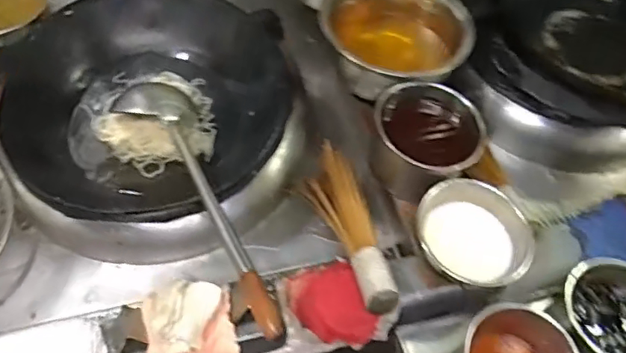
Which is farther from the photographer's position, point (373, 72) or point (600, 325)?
point (373, 72)

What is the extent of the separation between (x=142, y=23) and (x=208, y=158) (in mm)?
273

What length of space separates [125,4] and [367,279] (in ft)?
1.987

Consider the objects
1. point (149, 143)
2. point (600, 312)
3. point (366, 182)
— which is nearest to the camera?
point (600, 312)

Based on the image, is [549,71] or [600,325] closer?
[600,325]

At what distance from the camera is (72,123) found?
0.885 meters

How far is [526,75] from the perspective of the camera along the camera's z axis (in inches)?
40.01

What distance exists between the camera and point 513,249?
2.638ft

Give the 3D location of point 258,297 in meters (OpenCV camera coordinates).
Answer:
(-0.064, 0.141, 0.637)

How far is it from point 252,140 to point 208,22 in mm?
255

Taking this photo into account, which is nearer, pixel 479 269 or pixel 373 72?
pixel 479 269

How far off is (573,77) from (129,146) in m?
0.781

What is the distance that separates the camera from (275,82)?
2.847 feet

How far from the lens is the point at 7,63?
83.7cm

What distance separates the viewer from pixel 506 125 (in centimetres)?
114.8

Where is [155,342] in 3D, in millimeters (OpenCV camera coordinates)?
(-203, 215, 707)

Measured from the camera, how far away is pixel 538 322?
2.419 ft

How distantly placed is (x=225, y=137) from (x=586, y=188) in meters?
0.695

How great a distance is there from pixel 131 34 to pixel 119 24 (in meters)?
0.025

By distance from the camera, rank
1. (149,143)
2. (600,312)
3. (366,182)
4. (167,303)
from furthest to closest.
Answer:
(366,182), (149,143), (600,312), (167,303)

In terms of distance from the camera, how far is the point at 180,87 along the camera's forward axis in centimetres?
95.6

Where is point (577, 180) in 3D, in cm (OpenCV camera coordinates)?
(51.9, 0.8, 107.3)

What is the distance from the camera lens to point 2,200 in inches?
33.44
